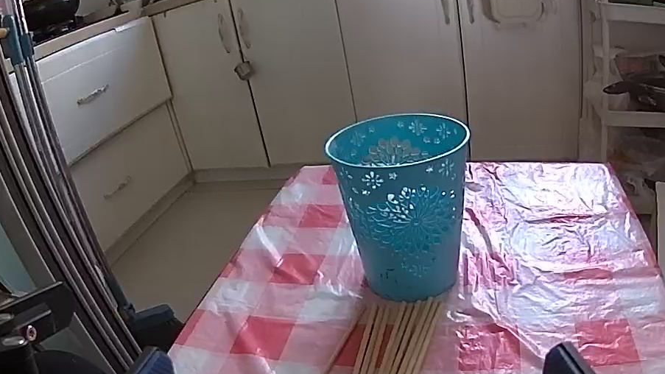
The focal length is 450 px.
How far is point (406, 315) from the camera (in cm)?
44.0
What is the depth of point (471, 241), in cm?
52.8
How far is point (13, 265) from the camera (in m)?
0.535
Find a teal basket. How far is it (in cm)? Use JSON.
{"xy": [423, 179], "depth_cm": 37.5}
